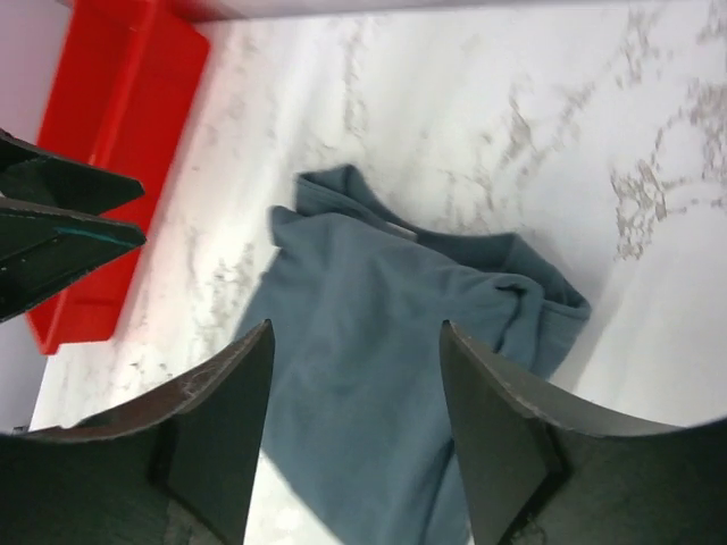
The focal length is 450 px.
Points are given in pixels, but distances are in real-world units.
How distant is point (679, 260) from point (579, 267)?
1.78 inches

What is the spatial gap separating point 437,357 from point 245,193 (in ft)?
0.916

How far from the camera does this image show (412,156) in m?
0.321

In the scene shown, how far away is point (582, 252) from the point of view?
24.2 centimetres

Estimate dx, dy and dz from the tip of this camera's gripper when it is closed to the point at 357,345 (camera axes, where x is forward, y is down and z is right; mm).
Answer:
(130, 24, -1)

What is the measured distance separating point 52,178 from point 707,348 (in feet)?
1.269

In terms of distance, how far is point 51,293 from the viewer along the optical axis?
23.5 cm

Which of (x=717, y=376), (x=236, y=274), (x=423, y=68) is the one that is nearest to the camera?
(x=717, y=376)

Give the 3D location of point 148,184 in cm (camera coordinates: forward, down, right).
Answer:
(53.3, -10.8, -25.7)

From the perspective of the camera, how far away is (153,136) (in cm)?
51.2

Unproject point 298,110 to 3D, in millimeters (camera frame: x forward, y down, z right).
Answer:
(409, -150, -58)

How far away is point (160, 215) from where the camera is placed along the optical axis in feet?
1.794

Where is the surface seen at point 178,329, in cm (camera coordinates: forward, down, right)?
(48.8, 6.2, -20.1)

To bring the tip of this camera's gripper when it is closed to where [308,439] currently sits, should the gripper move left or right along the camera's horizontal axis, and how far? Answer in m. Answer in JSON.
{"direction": "left", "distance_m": 0.032}

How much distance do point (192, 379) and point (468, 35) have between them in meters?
0.302

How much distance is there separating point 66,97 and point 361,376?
0.671 meters

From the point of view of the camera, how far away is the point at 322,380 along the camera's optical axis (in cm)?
29.0

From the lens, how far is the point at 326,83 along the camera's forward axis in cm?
38.9

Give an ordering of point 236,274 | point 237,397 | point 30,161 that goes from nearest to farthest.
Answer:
point 237,397
point 30,161
point 236,274

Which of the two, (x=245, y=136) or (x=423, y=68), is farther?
(x=245, y=136)

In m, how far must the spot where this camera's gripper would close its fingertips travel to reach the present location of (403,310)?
0.109

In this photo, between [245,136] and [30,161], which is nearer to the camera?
[30,161]

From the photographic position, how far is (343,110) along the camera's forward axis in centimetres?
37.1

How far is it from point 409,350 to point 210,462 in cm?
18.2

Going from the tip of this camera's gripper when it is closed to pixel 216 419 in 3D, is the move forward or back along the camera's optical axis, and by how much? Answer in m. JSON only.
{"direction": "back", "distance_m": 0.057}

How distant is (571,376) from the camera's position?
237 mm
